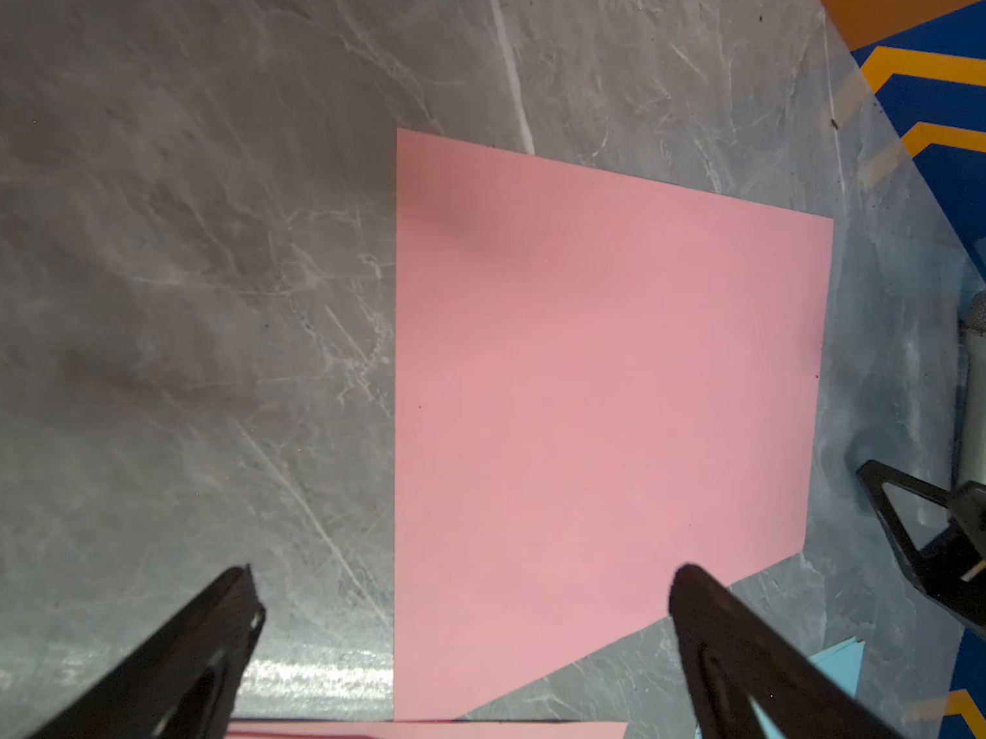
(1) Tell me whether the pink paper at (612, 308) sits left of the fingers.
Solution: No
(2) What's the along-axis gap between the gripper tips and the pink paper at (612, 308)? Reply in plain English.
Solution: Projected onto the approach axis, the distance from the fingertips to the pink paper at (612, 308) comes to 0.120 m.
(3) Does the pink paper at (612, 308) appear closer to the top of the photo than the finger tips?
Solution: Yes.
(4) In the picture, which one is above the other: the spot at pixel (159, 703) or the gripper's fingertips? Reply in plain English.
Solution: The gripper's fingertips appear above the spot at pixel (159, 703) in the picture.
